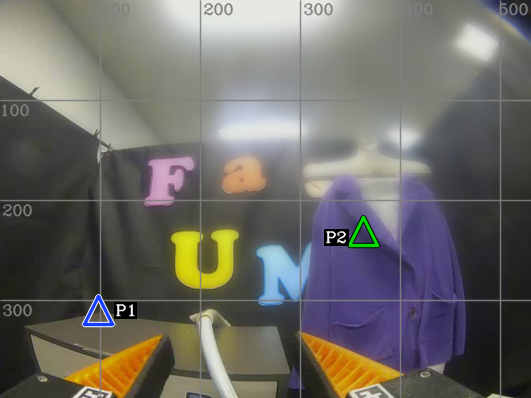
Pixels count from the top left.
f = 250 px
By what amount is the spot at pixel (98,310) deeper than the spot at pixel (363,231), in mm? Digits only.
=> 298
